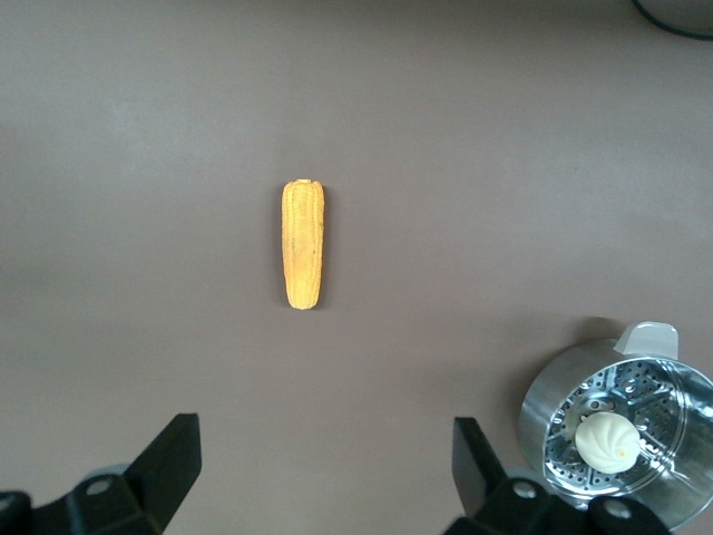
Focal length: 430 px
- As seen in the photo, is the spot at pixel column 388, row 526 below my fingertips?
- Yes.
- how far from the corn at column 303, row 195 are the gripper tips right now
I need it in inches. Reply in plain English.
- Distance from the claw tips to the corn is estimated at 14.7 in.
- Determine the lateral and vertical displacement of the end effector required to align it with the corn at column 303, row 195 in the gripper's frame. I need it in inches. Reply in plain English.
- To center the corn at column 303, row 195 on the tool axis, the gripper moves 2.0 in left and 4.1 in up.
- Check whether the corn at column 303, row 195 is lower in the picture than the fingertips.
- No.
